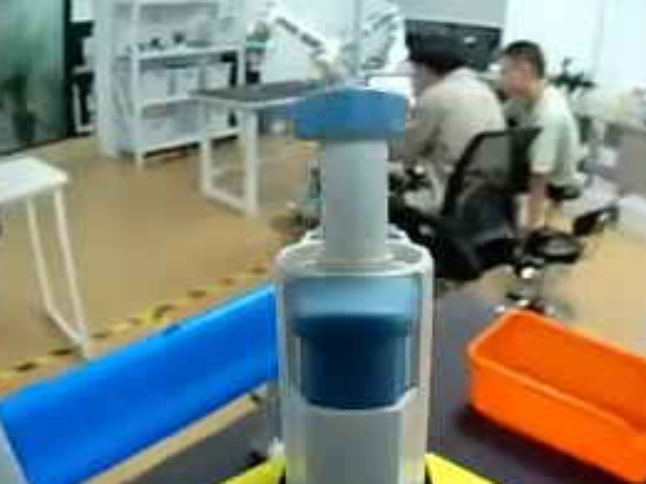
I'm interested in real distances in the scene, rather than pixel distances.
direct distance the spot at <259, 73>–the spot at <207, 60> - 0.66 m
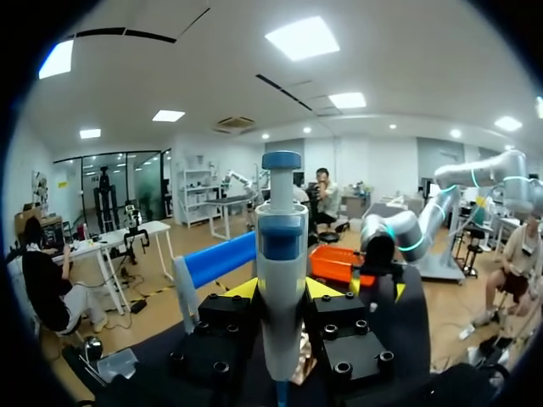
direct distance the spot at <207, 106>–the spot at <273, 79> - 1.49 m
